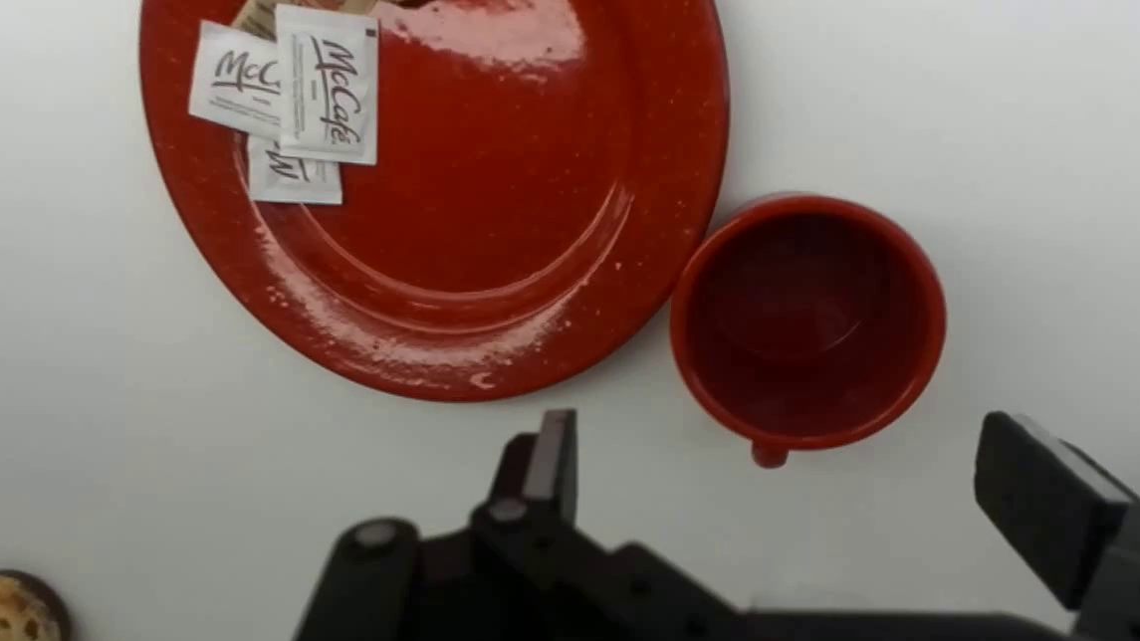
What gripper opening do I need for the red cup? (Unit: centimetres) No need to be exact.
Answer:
9
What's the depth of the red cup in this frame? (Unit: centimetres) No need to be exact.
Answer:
33
